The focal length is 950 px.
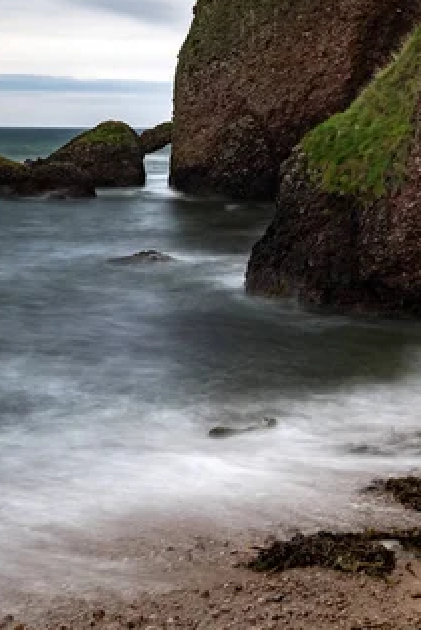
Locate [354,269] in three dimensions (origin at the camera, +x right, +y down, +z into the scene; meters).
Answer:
(2.33, -0.74, 15.23)

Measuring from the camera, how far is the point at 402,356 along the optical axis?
42.4 ft

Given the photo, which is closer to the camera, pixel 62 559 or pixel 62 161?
pixel 62 559

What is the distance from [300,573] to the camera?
654cm

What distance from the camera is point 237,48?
1267 inches

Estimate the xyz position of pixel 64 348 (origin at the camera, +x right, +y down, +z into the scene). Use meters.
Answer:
(-2.26, 0.52, 14.87)

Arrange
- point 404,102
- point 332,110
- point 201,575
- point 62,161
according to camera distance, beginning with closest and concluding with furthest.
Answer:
point 201,575 → point 404,102 → point 332,110 → point 62,161

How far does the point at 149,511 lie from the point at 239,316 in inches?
320

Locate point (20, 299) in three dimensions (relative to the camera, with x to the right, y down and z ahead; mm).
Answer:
(-3751, -323, 19017)

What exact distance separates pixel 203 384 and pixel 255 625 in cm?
651

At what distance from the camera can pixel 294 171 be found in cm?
1693

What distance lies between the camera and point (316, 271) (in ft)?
51.8

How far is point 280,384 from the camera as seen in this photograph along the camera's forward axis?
12.1 metres

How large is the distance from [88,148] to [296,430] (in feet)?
108

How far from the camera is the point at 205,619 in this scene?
6103 mm

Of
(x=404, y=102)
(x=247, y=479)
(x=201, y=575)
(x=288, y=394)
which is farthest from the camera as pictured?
(x=404, y=102)

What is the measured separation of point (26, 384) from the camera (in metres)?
12.7

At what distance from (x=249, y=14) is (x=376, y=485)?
26.5 metres

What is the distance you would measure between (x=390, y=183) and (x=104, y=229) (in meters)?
15.9

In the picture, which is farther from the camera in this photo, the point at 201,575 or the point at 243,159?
the point at 243,159

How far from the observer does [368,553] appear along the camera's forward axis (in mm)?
6712

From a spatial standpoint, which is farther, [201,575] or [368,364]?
[368,364]

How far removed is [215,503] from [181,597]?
174 centimetres
